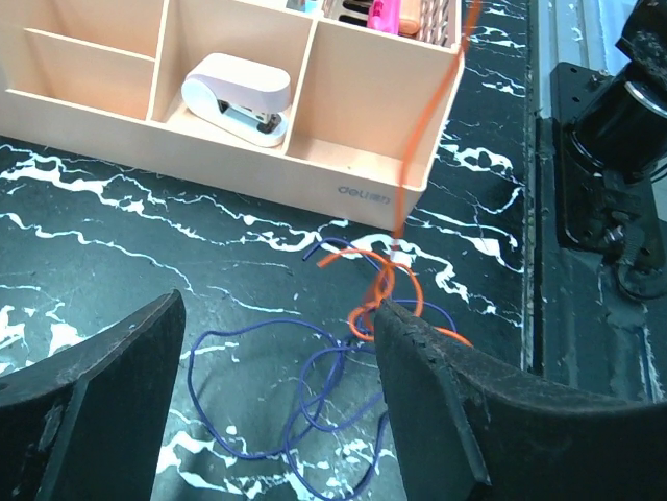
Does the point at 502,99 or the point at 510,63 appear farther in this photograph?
the point at 510,63

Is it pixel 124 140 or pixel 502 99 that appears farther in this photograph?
pixel 502 99

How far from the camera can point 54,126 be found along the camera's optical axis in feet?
0.833

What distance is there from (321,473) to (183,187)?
0.183 meters

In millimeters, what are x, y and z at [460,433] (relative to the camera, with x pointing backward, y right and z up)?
(-82, 22, -32)

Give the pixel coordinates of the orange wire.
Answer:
(406, 157)

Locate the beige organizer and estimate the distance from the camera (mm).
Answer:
[350,157], 317 mm

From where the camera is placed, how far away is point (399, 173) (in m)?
0.319

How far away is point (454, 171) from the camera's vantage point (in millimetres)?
336

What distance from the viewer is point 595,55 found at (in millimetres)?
457

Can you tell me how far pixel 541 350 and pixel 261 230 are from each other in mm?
181

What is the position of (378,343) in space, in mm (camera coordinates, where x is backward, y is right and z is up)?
(-147, 14, -30)

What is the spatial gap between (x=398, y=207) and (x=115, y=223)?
169 mm

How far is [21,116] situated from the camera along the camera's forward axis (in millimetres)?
250

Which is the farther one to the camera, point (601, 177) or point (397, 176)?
point (601, 177)

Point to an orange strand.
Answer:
(419, 127)

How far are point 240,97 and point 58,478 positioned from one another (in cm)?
22.4

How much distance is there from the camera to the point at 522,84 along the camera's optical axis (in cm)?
40.8

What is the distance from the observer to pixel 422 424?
0.103 m

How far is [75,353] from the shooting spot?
0.092m
